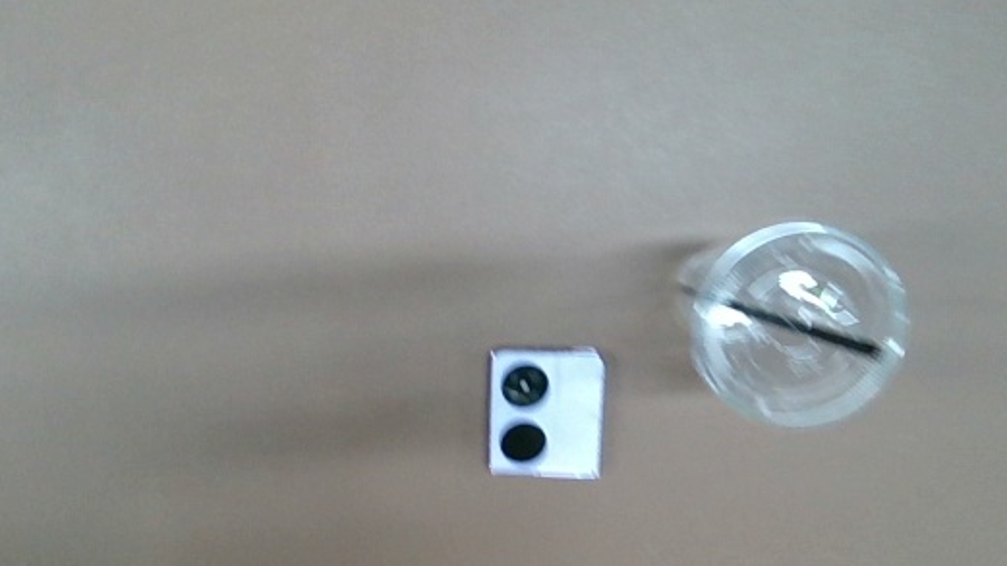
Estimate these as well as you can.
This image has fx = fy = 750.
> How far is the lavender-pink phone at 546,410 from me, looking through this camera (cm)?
Looks like 50.1 centimetres.
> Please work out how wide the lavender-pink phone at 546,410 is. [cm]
About 7.8 centimetres, judging by the image.
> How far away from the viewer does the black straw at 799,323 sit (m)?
0.349 metres, roughly.
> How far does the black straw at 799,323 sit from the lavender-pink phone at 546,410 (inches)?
7.6 inches or so.
